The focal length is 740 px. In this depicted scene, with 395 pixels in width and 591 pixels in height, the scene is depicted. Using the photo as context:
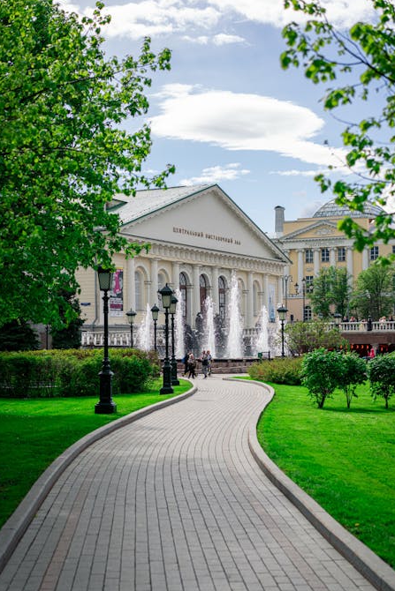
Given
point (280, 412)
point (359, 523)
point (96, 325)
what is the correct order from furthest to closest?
point (96, 325) → point (280, 412) → point (359, 523)

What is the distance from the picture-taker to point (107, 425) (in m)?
15.5

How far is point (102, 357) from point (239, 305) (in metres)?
51.5

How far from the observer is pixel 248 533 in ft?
24.4

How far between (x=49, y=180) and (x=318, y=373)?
9286 mm

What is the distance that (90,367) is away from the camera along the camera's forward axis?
2448cm

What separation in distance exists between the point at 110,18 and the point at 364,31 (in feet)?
43.1

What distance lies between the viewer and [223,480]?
10234 mm

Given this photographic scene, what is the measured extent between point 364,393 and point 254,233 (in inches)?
2026

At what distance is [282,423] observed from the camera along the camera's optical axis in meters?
16.6

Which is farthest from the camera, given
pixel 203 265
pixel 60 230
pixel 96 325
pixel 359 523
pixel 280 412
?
pixel 203 265

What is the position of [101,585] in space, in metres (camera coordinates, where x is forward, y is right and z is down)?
(5.87, -0.77, 2.32)

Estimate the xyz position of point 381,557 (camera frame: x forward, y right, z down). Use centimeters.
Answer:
(621, 156, 222)

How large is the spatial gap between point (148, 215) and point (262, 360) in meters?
23.7

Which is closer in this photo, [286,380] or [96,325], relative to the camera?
[286,380]

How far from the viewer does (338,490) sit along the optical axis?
29.4 ft

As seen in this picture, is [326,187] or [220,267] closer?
[326,187]

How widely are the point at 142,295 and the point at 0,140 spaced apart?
2005 inches

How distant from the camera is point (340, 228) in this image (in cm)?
567

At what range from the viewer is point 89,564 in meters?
6.45

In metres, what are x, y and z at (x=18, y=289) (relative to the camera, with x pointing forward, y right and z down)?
(15.44, -3.75, -0.12)

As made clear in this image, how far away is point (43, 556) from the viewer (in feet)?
21.9

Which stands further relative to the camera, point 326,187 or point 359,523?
point 359,523
